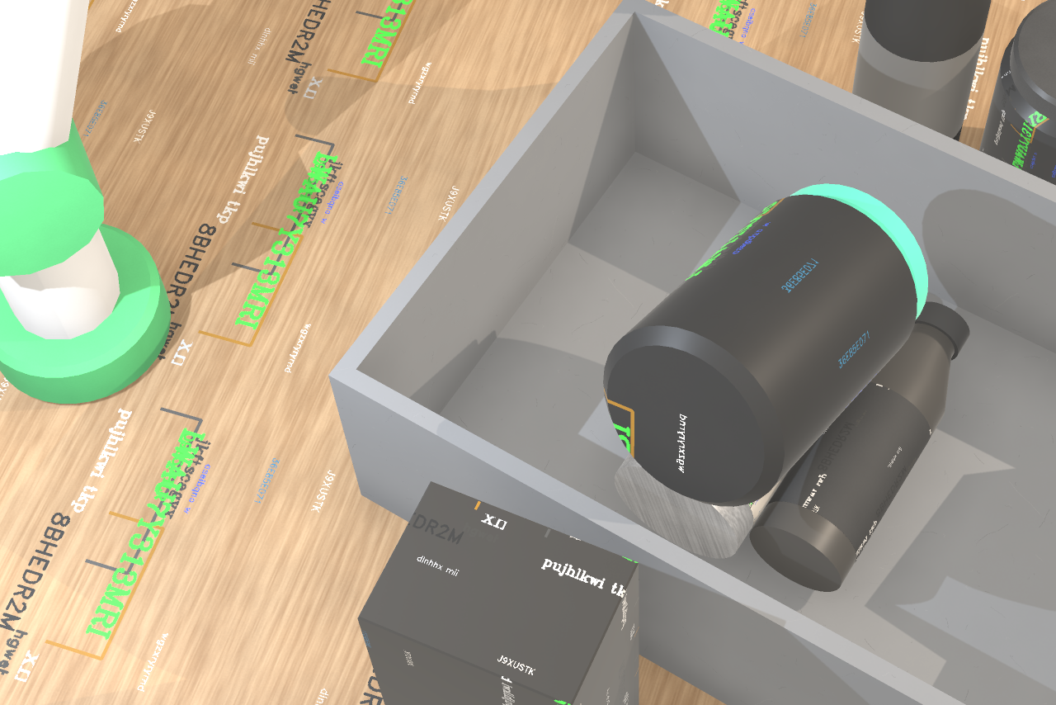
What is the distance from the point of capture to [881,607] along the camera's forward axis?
3.055 feet

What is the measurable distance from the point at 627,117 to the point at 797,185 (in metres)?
0.10

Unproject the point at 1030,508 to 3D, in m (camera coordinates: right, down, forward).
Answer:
(0.246, 0.076, 0.954)

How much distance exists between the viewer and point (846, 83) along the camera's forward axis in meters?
1.10

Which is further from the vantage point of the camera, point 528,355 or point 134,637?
point 528,355

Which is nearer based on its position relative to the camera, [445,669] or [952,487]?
[445,669]

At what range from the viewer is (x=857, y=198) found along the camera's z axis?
34.61 inches

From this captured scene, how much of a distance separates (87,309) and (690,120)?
32.5 centimetres

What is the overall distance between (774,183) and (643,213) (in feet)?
0.25

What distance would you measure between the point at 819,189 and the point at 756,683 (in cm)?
22.5

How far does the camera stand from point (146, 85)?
44.15 inches

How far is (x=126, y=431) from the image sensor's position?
1005 millimetres

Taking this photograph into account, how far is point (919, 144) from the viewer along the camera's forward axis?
3.045 feet

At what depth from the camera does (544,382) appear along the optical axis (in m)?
1.00

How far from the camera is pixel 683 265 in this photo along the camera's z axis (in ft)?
3.40

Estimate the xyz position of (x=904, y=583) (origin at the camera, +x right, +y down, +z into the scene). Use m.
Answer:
(0.181, 0.111, 0.937)

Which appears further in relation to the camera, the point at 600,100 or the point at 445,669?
the point at 600,100
